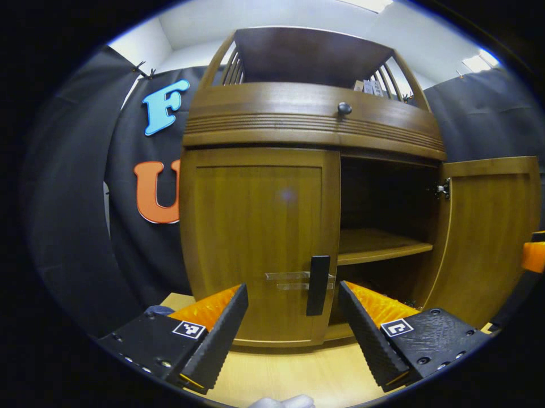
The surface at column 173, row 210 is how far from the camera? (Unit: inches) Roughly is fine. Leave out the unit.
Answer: 25
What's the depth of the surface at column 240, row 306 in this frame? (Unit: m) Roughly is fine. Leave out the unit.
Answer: 0.12
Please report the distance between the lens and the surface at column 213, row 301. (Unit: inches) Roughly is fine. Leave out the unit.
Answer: 4
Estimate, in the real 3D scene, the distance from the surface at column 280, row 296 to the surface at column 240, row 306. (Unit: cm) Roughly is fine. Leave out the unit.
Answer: 19
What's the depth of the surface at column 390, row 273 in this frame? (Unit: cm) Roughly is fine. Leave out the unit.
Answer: 44
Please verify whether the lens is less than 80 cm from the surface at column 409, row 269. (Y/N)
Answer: Y
